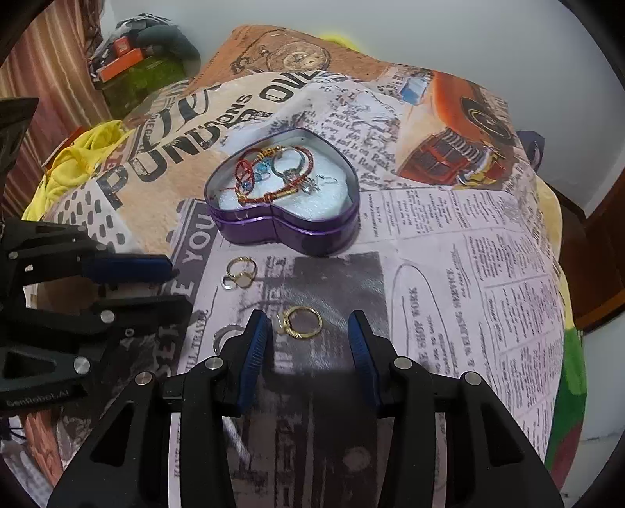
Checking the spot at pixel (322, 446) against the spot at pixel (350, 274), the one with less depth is the spot at pixel (322, 446).
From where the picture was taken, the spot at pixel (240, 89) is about 9.8 inches away.
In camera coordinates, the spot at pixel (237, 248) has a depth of 6.2 inches.
